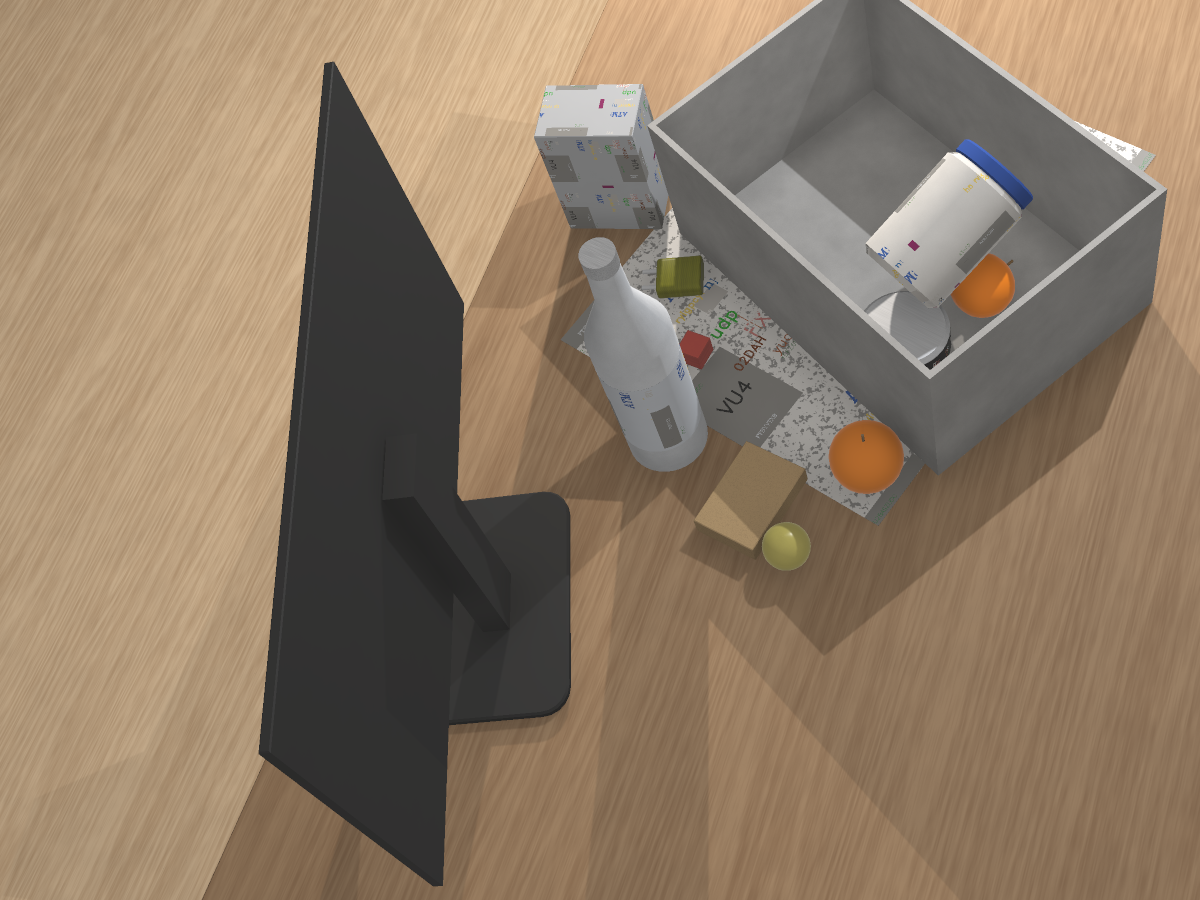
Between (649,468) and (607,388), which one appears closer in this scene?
(607,388)

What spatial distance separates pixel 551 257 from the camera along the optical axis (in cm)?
164.2

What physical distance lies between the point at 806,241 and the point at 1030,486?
13.45 inches

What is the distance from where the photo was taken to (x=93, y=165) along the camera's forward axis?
298.3cm

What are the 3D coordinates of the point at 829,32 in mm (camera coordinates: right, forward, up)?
(221, 1537, 402)

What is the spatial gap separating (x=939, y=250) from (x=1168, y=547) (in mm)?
319

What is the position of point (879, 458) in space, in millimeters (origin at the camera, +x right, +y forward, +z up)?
(243, 1387, -7)

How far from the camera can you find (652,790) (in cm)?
135.0

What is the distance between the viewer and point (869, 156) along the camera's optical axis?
5.274 ft

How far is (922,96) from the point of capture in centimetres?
156.5

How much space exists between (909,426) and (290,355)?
149.4 centimetres

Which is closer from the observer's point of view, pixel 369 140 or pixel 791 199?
pixel 369 140

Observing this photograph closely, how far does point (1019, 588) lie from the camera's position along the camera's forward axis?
136.2cm

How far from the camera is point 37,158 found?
302.6cm

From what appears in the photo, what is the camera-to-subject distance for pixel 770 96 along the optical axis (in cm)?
154.8

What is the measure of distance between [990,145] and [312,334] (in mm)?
727

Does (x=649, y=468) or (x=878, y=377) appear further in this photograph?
(x=649, y=468)

